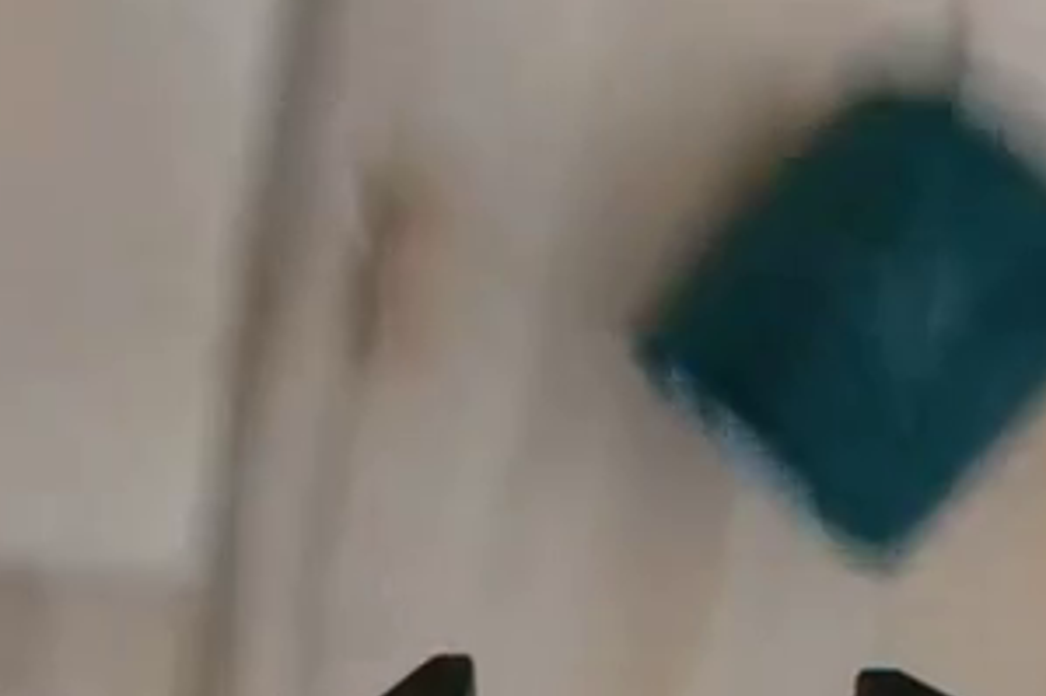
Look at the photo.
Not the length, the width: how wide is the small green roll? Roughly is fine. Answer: 55 millimeters.
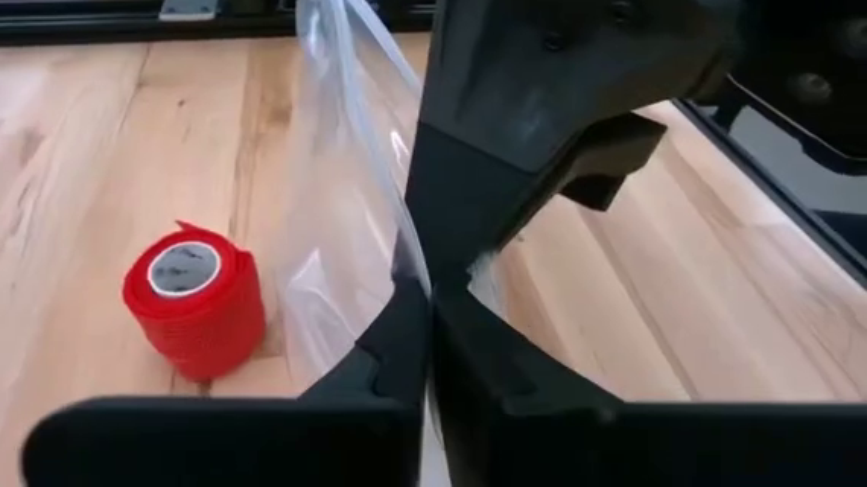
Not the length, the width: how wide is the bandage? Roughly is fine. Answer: 68 millimeters.
